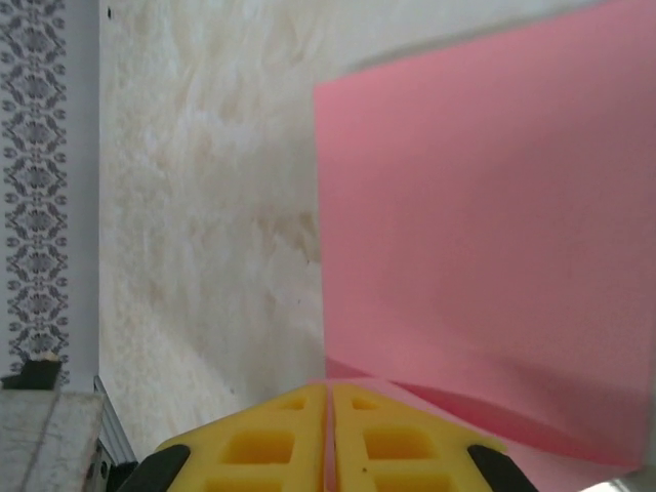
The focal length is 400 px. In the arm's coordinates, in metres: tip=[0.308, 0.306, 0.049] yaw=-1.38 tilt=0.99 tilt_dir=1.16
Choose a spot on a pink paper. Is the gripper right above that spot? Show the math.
Pink paper: pixel (488, 164)
Going straight down, the gripper lands at: (436, 373)
Gap right in the image: about 0.020 m
Gap up in the image: about 0.058 m
Image right, in the arm's axes = (cos(yaw), sin(yaw)) = (cos(-1.38), sin(-1.38)) = (0.190, -0.982)
Image up, in the arm's axes = (-sin(yaw), cos(yaw)) = (0.982, 0.190)
Move = gap right * image right + gap up * image up = 0.020 * (0.190, -0.982) + 0.058 * (0.982, 0.190) = (0.061, -0.009) m
Target = tip + move = (0.308, 0.306) + (0.061, -0.009) = (0.369, 0.297) m
Length of the move = sqrt(0.061^2 + (-0.009)^2) = 0.062 m
Lined up (within 0.02 m)? 0.062 >= 0.02, so no
